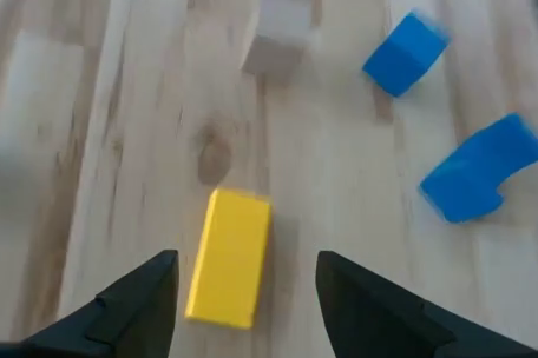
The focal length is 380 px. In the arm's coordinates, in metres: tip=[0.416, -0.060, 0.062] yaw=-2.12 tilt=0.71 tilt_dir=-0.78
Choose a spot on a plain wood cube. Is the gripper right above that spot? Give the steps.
Plain wood cube: at (279, 45)
Going straight down, the gripper lands at: (216, 293)
Error right in the image ≈ 0.031 m
Error up in the image ≈ 0.127 m
Image right, in the arm's axes = (cos(yaw), sin(yaw)) = (cos(-2.12), sin(-2.12)) = (-0.522, -0.853)
Image up, in the arm's axes = (-sin(yaw), cos(yaw)) = (0.853, -0.522)
Move = error right × image right + error up × image up = 0.031 × (-0.522, -0.853) + 0.127 × (0.853, -0.522) = (0.092, -0.093) m
Target = tip + move = (0.416, -0.060) + (0.092, -0.093) = (0.508, -0.153) m
Length of the move = √(0.092² + (-0.093)²) = 0.131 m
Lined up (within 0.02 m)? 0.131 ≥ 0.02, so no
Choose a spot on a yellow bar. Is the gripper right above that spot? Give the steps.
Yellow bar: at (229, 258)
Going straight down, the gripper lands at: (216, 293)
Error right in the image ≈ 0.006 m
Error up in the image ≈ 0.015 m
Image right, in the arm's axes = (cos(yaw), sin(yaw)) = (cos(-2.12), sin(-2.12)) = (-0.522, -0.853)
Image up, in the arm's axes = (-sin(yaw), cos(yaw)) = (0.853, -0.522)
Move = error right × image right + error up × image up = 0.006 × (-0.522, -0.853) + 0.015 × (0.853, -0.522) = (0.010, -0.013) m
Target = tip + move = (0.416, -0.060) + (0.010, -0.013) = (0.426, -0.073) m
Length of the move = √(0.010² + (-0.013)²) = 0.016 m
Lined up (within 0.02 m)? 0.016 < 0.02, so yes
